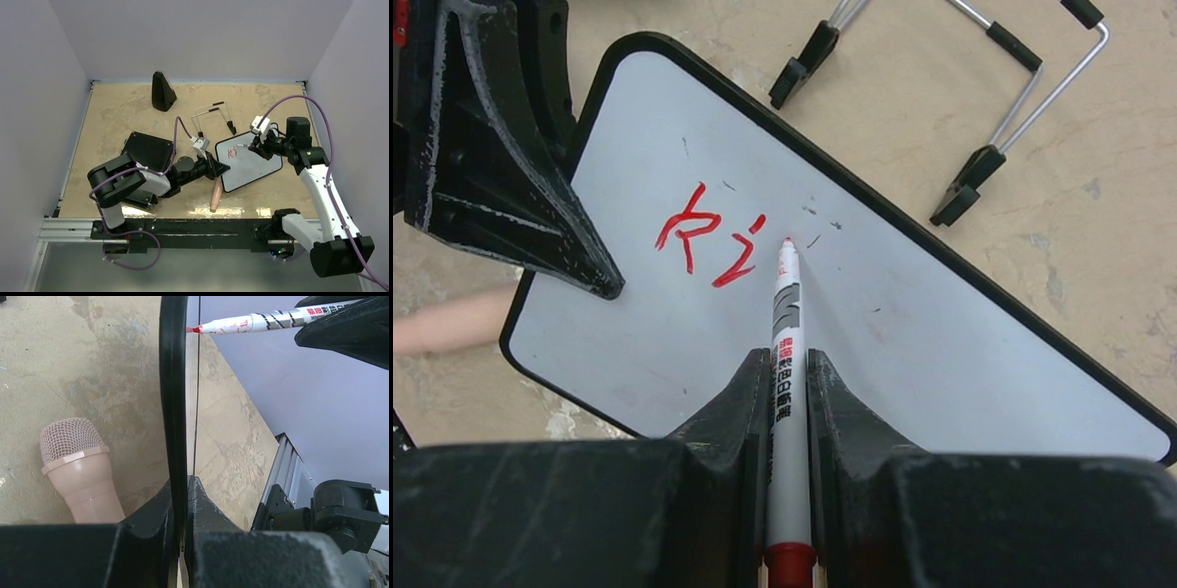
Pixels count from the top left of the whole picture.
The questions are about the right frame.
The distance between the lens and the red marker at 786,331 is 14.6 cm.
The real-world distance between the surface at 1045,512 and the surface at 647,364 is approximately 24.1 cm.
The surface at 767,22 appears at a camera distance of 36.9 cm.
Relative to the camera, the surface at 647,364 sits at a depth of 25.3 cm.
